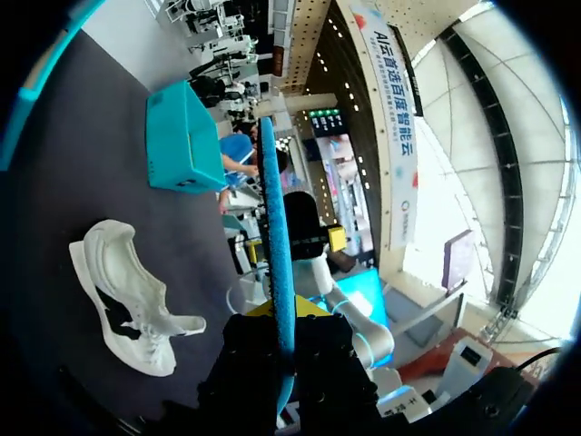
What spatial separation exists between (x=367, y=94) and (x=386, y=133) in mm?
1507

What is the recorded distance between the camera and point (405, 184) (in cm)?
554.4

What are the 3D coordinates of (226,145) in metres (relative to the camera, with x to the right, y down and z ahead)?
(-0.461, -0.568, 1.290)

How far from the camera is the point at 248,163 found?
1.466 metres

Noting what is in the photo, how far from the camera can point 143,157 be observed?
381mm

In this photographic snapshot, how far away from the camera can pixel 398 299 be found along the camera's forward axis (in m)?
3.128

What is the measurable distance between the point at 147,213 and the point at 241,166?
1.102m

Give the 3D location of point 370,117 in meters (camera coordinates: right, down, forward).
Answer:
(2.719, -3.478, 5.268)

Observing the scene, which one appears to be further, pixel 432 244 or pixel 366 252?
pixel 366 252

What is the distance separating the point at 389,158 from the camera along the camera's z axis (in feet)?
17.690

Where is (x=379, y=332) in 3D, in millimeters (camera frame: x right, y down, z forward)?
(267, 323, 450)

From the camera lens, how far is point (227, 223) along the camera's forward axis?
55.84 inches

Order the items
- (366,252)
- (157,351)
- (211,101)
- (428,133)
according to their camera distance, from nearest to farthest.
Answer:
1. (157,351)
2. (211,101)
3. (428,133)
4. (366,252)

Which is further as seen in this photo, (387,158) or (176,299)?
(387,158)

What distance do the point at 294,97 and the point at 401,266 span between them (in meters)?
7.798

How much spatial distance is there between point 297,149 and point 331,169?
59.14 inches

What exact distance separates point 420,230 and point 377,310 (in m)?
5.493

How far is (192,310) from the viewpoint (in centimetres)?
47.7

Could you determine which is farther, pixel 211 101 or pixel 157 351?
pixel 211 101

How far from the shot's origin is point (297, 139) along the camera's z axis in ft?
22.639

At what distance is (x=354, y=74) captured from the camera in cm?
498.5

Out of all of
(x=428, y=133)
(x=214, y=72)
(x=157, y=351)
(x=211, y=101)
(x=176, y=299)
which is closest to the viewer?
(x=157, y=351)

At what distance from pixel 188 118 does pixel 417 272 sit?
671.5 cm
